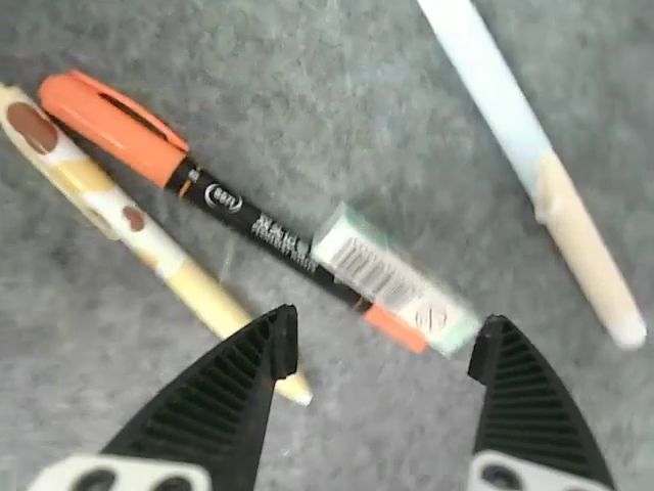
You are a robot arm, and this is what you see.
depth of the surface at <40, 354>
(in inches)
6.4 in.
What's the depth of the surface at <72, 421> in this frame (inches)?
6.8 in.
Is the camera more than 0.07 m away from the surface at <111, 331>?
Yes.
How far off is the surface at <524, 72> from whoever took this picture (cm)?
14.1 cm.
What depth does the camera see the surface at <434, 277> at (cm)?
15.9 cm.
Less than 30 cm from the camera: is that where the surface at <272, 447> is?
Yes.
